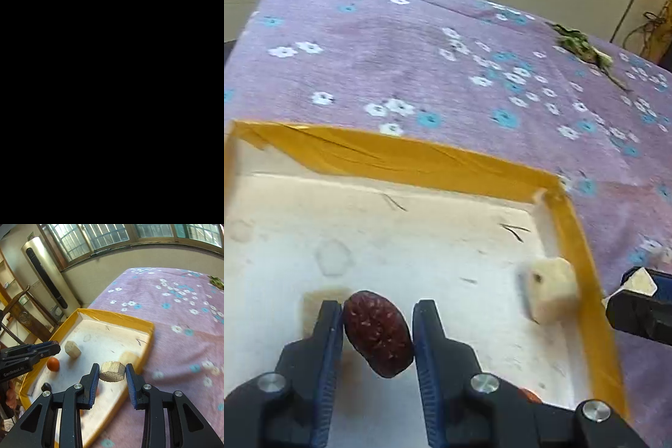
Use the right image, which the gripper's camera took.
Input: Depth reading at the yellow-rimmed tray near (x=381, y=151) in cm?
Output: 22.8cm
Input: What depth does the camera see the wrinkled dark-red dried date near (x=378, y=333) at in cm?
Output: 11.2cm
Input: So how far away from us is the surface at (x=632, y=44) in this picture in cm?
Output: 140.0cm
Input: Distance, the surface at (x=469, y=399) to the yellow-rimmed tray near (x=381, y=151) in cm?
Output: 17.9cm
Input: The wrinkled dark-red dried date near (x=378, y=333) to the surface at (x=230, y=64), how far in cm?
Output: 31.0cm
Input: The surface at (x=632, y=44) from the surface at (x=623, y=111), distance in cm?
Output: 125.4cm
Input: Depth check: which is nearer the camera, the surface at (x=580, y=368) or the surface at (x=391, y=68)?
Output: the surface at (x=580, y=368)
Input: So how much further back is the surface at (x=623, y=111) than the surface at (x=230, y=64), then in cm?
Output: 20.7cm
